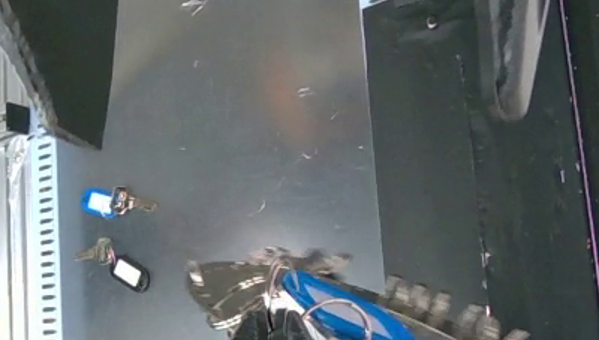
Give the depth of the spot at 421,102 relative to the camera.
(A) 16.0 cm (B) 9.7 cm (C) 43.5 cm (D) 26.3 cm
C
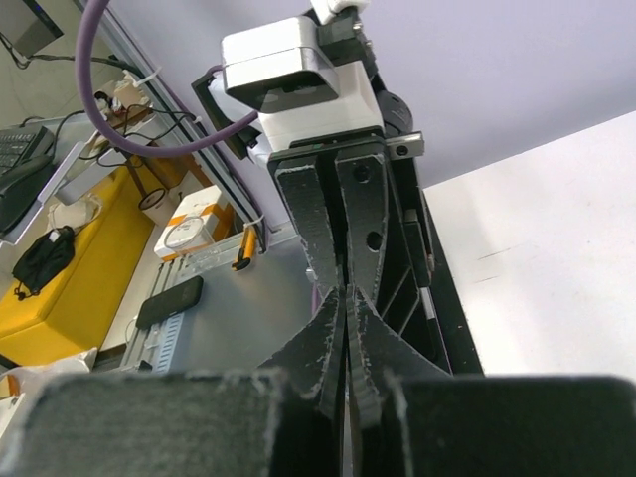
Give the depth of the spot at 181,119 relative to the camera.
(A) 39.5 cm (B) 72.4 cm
B
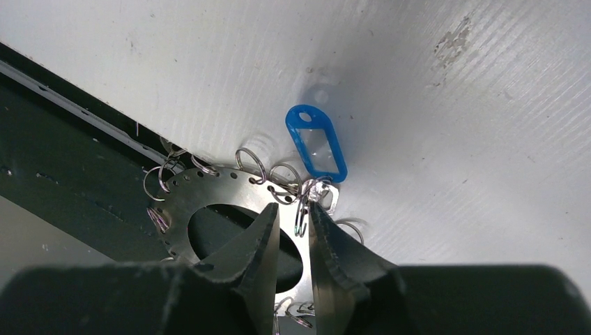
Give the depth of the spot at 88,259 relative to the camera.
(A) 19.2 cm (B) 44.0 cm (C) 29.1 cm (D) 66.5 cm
C
